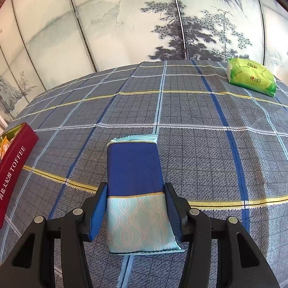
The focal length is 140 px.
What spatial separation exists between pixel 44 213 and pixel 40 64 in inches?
40.00

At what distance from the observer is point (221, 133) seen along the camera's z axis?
6.41 inches

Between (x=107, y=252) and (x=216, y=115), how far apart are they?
228 mm

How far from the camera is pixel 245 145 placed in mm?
141

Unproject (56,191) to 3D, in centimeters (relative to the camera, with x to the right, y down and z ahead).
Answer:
(-11.3, 6.1, 14.4)

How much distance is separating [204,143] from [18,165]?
32.3 centimetres

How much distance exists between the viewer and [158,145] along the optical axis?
16.9 centimetres

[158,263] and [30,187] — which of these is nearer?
[158,263]

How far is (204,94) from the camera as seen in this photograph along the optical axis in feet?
0.780

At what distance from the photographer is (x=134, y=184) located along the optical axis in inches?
4.23

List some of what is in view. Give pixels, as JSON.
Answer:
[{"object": "green tissue pack", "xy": [250, 76]}]

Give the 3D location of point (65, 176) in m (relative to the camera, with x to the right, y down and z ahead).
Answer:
(-0.107, 0.044, 0.159)

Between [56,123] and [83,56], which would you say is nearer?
[56,123]

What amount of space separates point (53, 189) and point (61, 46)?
843mm

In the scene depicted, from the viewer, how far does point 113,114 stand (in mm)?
239

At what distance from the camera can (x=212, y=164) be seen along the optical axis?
135 mm

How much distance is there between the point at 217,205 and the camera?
0.105m

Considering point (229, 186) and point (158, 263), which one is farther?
point (229, 186)
